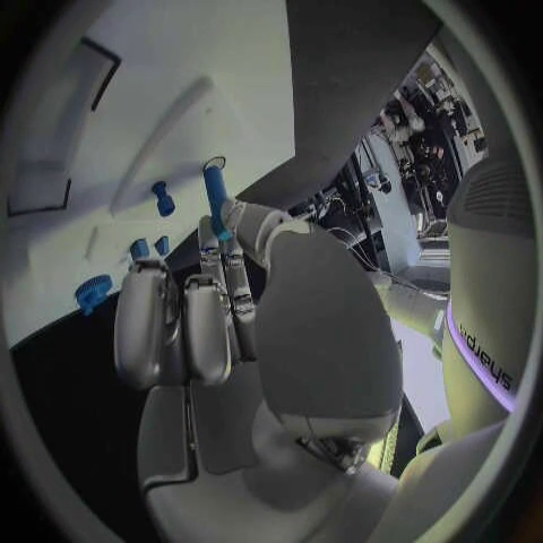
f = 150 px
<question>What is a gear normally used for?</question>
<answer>Transmitting rotation between machine parts</answer>
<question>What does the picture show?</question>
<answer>A grey robotic hand reaches toward a white tabletop with several blue parts on it, with another robot arm and a cluttered room in the background.</answer>
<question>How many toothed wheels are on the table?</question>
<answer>One</answer>
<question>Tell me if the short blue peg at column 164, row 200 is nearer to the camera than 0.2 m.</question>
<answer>Yes.</answer>
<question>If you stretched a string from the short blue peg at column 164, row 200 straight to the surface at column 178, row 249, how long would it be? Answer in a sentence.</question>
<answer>The distance separating the short blue peg at column 164, row 200 and the surface at column 178, row 249 is roughly 0.207 m.</answer>
